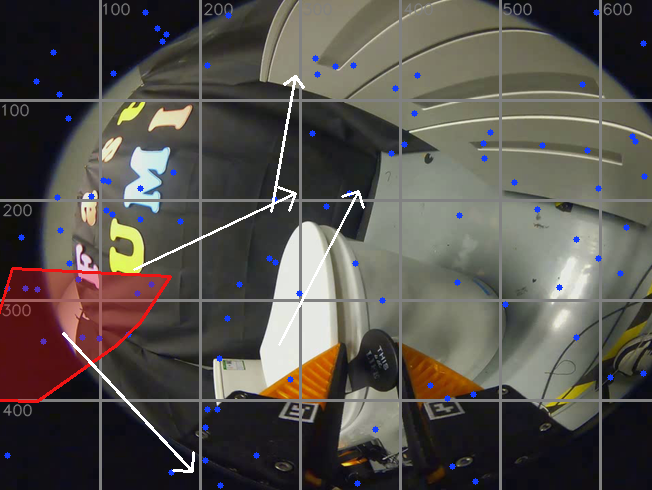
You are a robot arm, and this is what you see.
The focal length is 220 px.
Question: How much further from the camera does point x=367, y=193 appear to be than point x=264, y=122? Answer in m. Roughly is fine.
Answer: 0.24 meters more distance.

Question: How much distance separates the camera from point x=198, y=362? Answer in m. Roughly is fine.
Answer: It's 0.98 meters away.

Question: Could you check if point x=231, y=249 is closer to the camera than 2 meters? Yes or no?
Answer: yes

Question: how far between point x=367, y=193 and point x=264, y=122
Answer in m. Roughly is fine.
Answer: ~0.70 meters

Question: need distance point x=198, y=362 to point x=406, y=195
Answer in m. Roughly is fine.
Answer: They're about 1.48 meters apart.

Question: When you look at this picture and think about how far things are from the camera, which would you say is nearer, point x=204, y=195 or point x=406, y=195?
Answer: Point x=406, y=195 is nearer the lens.

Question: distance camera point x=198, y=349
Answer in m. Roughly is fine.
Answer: It's 1.01 meters away.

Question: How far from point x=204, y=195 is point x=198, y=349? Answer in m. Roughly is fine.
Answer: Approximately 0.97 meters.

